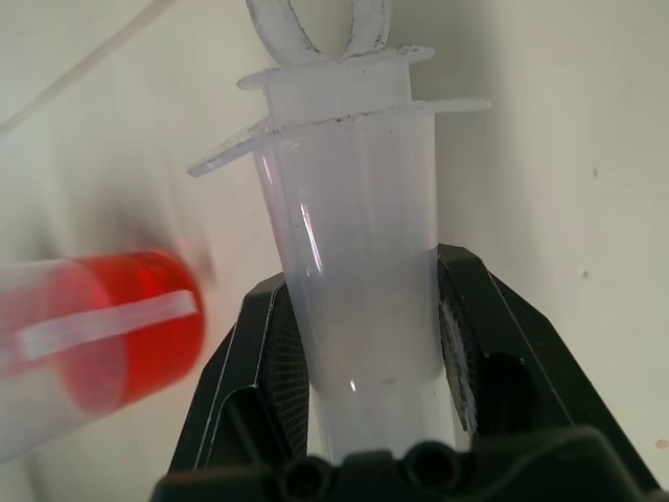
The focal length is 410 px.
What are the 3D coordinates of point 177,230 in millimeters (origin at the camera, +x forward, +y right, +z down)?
(219, -81, -10)

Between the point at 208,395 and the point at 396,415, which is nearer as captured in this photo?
the point at 208,395

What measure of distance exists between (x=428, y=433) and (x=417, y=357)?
0.02m

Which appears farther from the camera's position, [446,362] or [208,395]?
[446,362]

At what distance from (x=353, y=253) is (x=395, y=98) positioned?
0.093ft

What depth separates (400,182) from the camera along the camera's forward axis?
74mm

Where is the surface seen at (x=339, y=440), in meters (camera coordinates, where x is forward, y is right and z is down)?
(0.090, 0.002, 0.042)

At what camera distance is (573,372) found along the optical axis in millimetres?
62

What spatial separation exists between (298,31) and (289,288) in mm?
49

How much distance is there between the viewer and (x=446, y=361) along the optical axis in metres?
0.09

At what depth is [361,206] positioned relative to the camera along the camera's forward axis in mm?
75

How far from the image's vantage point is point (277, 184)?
7.7 cm

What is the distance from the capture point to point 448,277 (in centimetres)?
7.7

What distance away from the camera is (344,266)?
7.7 centimetres

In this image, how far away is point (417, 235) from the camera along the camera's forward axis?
0.08 m

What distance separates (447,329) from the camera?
8.1cm

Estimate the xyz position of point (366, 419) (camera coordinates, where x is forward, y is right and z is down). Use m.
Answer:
(0.088, 0.008, 0.036)

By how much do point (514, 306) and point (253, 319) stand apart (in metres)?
0.04
